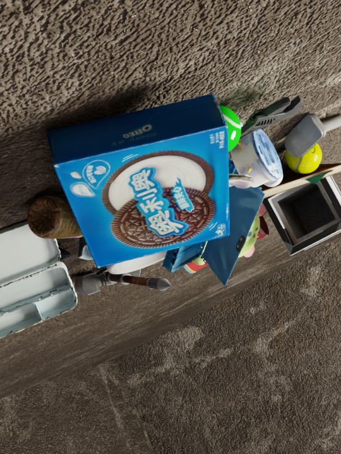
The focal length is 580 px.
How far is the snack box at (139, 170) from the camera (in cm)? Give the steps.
Edge pixels: (56, 173), (227, 135)
Real size across the line of sight ≈ 22.1 cm
Apparent size = √((227 - 56)² + (173 - 135)²) = 175 px
Depth = focal length × real size / apparent size = 580 × 22.1 / 175 = 73.2 cm
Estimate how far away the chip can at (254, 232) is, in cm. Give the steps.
Edge pixels: (184, 269), (265, 213)
Real size across the line of sight ≈ 23.5 cm
Apparent size = √((265 - 184)² + (269 - 213)²) = 98 px
Depth = focal length × real size / apparent size = 580 × 23.5 / 98 = 139.1 cm
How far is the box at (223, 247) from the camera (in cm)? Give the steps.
Edge pixels: (257, 187), (174, 271)
Real size across the line of sight ≈ 20.6 cm
Apparent size = √((257 - 174)² + (271 - 187)²) = 118 px
Depth = focal length × real size / apparent size = 580 × 20.6 / 118 = 101.3 cm
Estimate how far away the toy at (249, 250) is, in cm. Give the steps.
Edge pixels: (189, 271), (266, 209)
Real size across the line of sight ≈ 21.5 cm
Apparent size = √((266 - 189)² + (271 - 209)²) = 99 px
Depth = focal length × real size / apparent size = 580 × 21.5 / 99 = 126.0 cm
